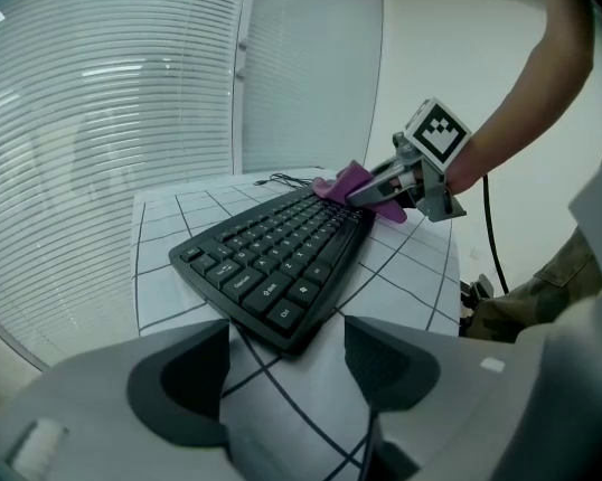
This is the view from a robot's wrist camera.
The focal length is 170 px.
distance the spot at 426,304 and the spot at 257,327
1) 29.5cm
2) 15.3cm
2)
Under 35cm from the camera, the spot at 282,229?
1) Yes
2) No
1)
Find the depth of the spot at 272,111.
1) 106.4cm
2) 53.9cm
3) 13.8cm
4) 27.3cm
2)
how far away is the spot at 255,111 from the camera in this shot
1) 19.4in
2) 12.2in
1)
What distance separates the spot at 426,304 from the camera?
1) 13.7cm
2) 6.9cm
1)
